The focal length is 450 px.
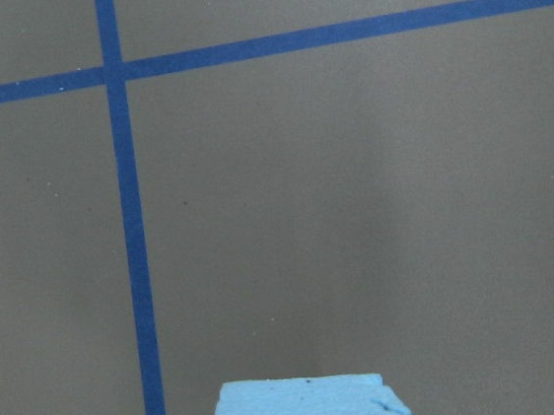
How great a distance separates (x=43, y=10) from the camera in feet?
0.77

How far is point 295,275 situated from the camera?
0.22 meters

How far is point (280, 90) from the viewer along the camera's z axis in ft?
0.75

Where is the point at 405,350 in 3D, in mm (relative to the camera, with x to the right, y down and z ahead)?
(61, 68, 220)

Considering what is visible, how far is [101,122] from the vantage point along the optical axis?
0.759ft

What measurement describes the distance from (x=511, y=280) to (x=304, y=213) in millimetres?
103

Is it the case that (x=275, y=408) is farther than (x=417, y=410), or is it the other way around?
(x=417, y=410)

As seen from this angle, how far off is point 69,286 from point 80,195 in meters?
0.05

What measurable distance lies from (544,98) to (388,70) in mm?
76

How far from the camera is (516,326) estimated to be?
0.22 metres

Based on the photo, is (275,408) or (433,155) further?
(433,155)

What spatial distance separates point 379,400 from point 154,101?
17.2 centimetres

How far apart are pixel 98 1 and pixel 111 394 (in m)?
0.20

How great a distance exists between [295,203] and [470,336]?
0.10 m

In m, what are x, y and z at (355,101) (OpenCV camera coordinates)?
(0.039, -0.053, 0.226)

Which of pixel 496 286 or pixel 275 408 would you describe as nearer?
pixel 275 408

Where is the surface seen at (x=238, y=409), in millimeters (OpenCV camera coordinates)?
(-11, 57, 130)

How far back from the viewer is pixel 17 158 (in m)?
0.23

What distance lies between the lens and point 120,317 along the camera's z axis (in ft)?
0.74

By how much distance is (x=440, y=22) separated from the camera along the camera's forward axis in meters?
0.23

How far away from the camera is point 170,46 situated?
0.23m
